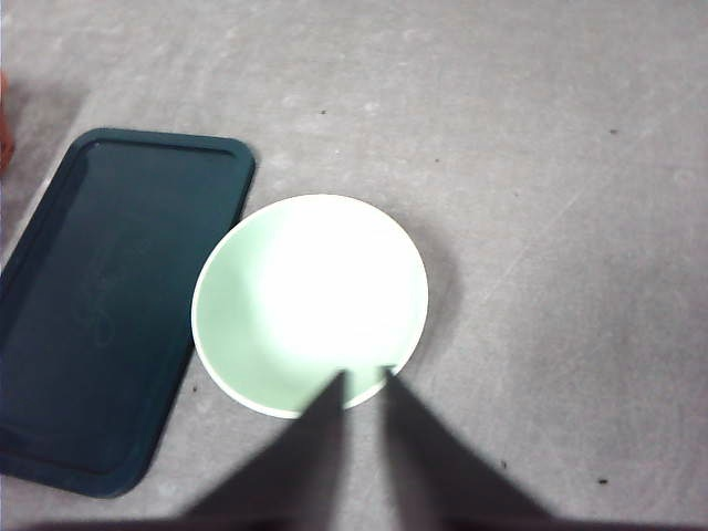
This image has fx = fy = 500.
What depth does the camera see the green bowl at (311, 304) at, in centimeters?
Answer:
Looks like 34.4 centimeters.
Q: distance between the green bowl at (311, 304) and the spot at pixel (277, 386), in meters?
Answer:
About 0.062 meters apart.
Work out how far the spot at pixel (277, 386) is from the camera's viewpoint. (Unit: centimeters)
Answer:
Its depth is about 30.9 centimeters.
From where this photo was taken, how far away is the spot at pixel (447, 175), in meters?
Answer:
That's 0.377 meters.
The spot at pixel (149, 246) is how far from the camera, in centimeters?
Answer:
37.2 centimeters from the camera.
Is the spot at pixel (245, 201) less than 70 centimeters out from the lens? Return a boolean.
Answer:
True
